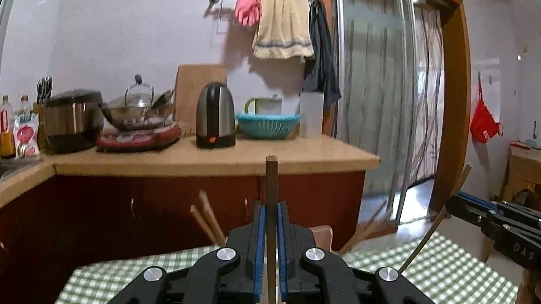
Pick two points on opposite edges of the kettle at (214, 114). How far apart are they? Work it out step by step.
True size: about 14.3 cm
Endpoints: (195, 116), (234, 114)
Size in pixels = sqrt((234 - 195)^2 + (116 - 114)^2) = 39 px
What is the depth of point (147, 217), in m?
0.65
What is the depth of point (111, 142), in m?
0.68
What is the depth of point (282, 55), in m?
1.08
